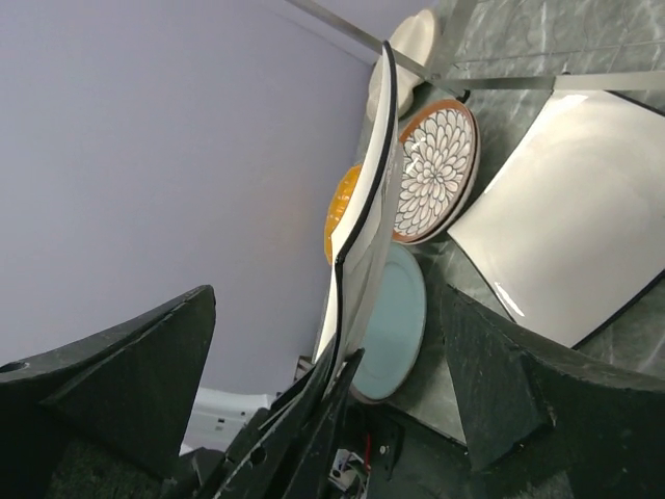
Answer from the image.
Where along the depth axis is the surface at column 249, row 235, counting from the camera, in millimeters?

842 millimeters

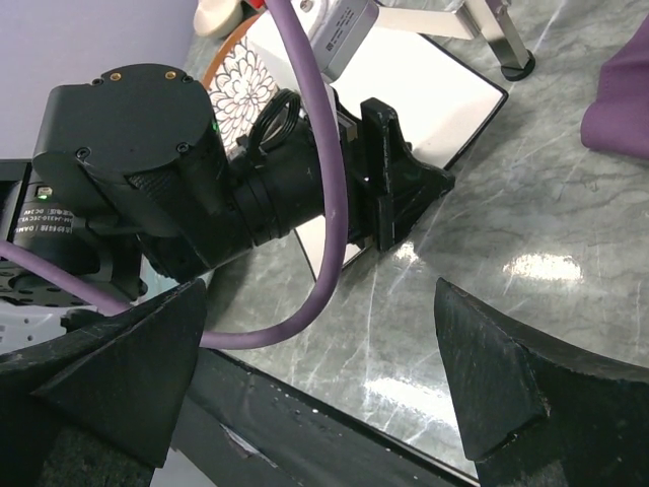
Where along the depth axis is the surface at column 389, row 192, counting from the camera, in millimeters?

235 millimeters

